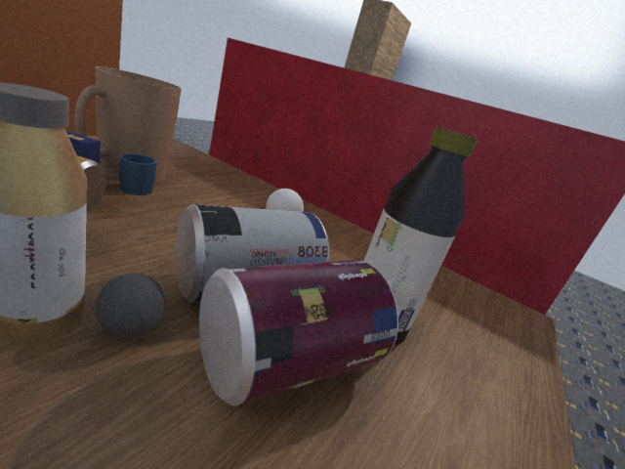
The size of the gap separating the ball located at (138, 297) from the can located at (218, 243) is 17 millimeters.
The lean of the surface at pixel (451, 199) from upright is 25 degrees.
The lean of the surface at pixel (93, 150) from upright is 0 degrees.
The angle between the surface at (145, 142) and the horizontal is 86 degrees.
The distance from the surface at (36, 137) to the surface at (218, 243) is 111 millimeters.
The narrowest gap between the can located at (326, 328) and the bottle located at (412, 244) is 20 millimeters.
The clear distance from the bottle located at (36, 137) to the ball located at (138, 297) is 10 millimeters.
